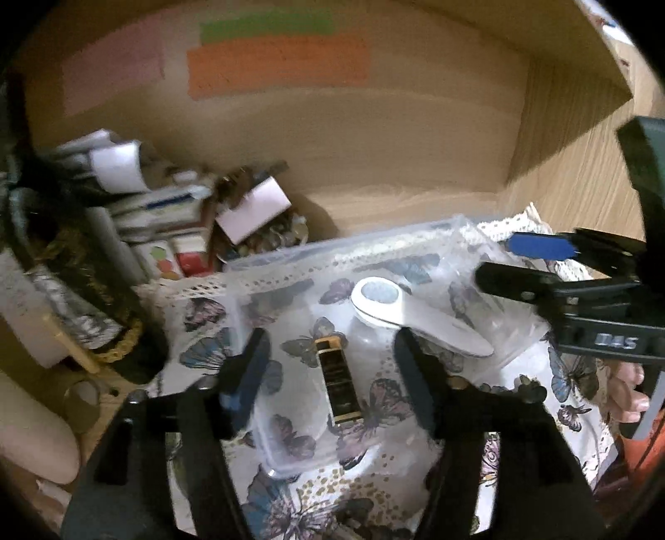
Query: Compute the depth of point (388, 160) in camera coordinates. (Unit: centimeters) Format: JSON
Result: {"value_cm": 32.6}
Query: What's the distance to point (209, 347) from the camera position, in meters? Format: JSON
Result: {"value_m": 0.207}
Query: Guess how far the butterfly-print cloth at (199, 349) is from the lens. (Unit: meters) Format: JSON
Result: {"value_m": 0.203}
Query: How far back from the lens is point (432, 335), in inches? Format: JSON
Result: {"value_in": 8.2}
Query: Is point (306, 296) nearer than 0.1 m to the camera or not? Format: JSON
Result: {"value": false}
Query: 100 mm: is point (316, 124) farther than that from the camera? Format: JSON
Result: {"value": true}
